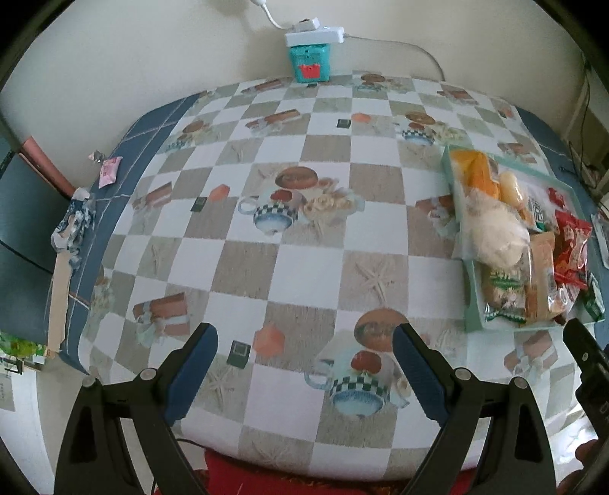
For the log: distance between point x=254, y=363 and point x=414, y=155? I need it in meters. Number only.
0.315
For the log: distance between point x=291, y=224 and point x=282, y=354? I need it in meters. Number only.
0.134
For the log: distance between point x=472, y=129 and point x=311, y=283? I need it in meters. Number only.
0.386
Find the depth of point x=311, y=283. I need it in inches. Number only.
8.7
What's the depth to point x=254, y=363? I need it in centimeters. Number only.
19.7
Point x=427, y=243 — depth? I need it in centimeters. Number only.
21.8
